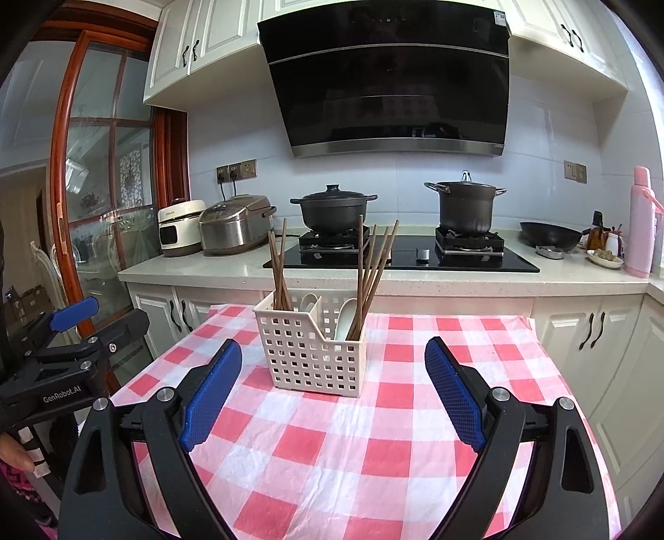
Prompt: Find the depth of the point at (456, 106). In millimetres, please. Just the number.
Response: 732

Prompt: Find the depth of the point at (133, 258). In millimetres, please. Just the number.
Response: 1245

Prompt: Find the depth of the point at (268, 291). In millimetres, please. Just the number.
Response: 693

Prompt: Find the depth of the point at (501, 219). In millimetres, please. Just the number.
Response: 984

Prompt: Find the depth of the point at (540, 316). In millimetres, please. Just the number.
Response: 525

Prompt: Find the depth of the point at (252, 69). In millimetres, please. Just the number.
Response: 830

